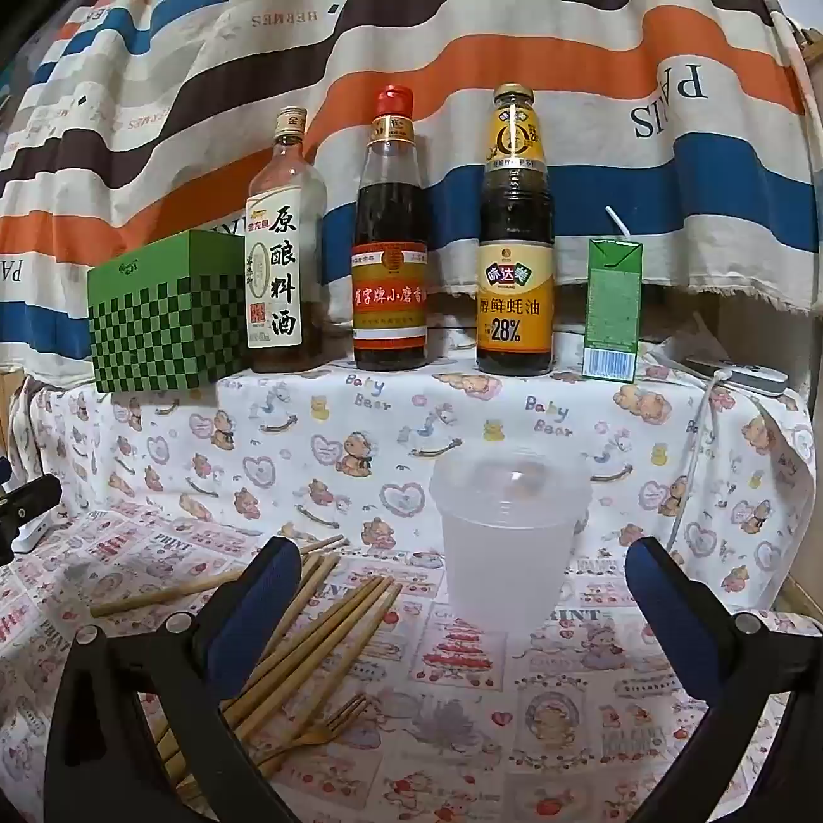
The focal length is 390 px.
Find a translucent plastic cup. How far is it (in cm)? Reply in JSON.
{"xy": [512, 507], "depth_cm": 19.4}
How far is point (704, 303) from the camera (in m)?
0.352
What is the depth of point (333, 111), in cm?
26.1
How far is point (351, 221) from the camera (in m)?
0.296
